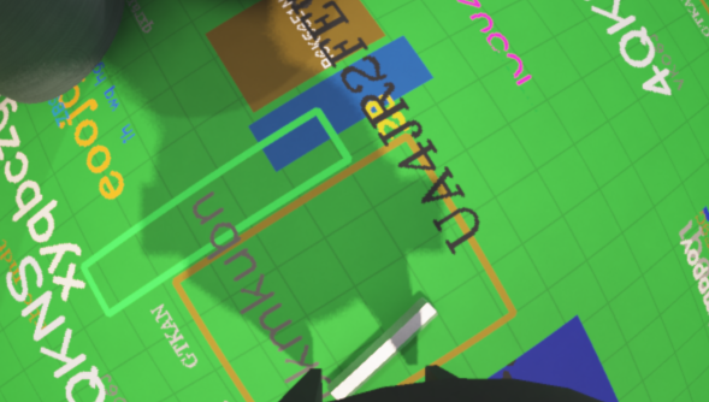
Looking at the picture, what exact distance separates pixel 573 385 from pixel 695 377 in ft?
0.217

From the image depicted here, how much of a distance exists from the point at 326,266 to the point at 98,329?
0.305ft

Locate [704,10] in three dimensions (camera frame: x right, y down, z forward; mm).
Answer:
(172, -97, 179)

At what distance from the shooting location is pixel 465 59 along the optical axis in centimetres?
17.2

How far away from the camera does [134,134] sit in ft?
0.549

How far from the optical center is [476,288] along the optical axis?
6.50 inches

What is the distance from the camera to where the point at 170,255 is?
164mm

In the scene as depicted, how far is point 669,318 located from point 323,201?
0.151 m

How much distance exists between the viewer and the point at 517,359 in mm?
163

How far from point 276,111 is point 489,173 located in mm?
80

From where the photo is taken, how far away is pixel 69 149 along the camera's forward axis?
0.166 metres

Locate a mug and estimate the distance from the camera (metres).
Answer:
(3, 15), 0.110 metres

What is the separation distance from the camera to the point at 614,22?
17.6cm

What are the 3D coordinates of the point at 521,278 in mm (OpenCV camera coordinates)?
(61, 28, 166)

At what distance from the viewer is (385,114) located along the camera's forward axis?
0.170m
